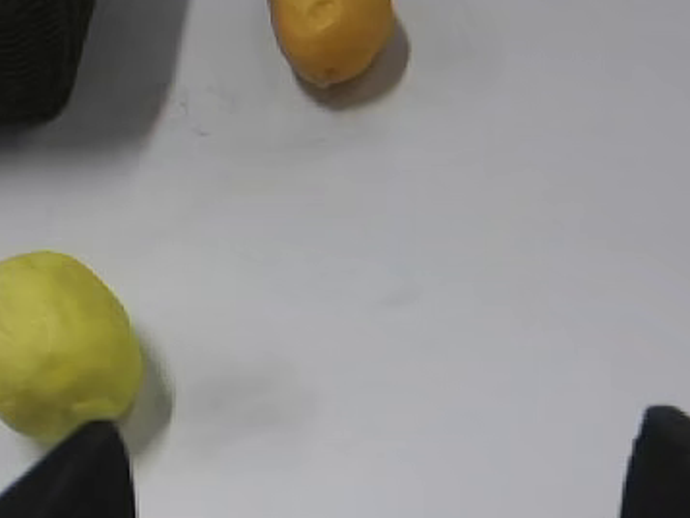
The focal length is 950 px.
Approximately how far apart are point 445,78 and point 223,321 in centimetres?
17.6

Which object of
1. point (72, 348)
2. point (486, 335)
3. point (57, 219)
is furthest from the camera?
point (57, 219)

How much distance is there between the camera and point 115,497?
0.112 meters

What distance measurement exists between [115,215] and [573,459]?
0.777 ft

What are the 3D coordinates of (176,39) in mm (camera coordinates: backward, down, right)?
(-524, -118, -90)

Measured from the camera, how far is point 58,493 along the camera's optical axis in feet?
0.318

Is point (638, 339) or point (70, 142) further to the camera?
point (70, 142)

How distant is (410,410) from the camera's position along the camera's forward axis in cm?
36.9

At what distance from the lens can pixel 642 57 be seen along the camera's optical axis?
18.88 inches

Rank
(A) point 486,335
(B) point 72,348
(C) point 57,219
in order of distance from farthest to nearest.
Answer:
1. (C) point 57,219
2. (A) point 486,335
3. (B) point 72,348

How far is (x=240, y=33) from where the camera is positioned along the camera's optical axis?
0.522m

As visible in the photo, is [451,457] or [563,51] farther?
[563,51]

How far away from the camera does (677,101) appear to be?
18.04 inches

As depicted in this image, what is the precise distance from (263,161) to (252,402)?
133 mm

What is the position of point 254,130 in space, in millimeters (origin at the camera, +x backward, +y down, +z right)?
(-475, -63, -45)

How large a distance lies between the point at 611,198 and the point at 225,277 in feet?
0.581

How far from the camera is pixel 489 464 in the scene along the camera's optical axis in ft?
1.155

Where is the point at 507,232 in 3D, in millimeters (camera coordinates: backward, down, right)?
(-419, -12, 72)

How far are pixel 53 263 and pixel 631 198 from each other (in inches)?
9.77

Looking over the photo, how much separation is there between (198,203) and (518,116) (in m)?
0.160

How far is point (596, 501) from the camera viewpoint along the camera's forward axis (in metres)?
0.339

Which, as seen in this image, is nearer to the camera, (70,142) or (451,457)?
(451,457)

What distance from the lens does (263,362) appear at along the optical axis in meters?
0.391
